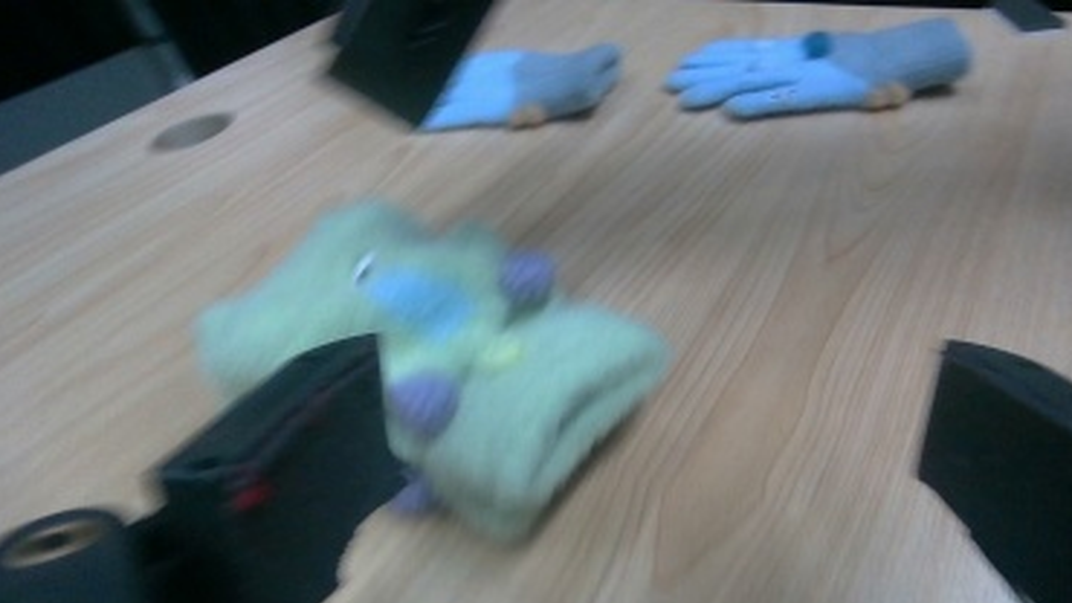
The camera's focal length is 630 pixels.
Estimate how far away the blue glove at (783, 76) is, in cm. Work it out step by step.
True size: about 13.7 cm
Opposite edges: (667, 88), (970, 57)
Apparent size = sqrt((970 - 667)^2 + (88 - 57)^2) = 305 px
Distance from the camera = focal length * true size / apparent size = 630 * 13.7 / 305 = 28.3 cm
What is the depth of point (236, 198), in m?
0.313
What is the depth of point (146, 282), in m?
0.270
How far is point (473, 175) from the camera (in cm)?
29.3
